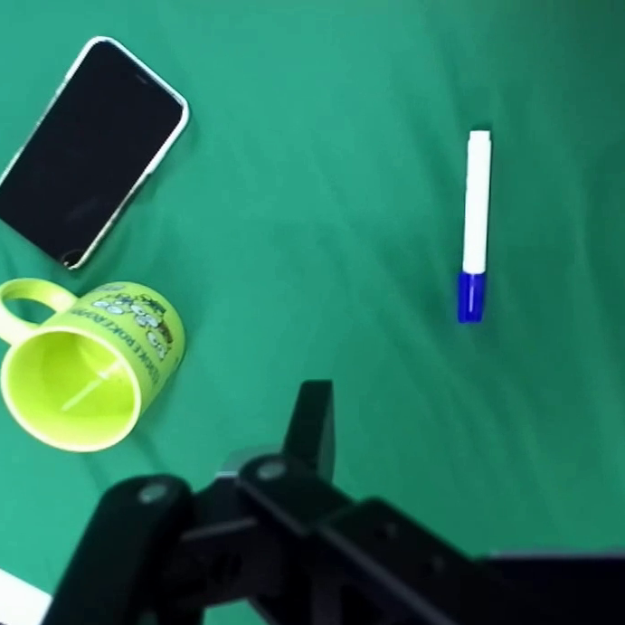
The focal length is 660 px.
Q: What is the longest measurement of the dark phone?
A: 14.7 cm
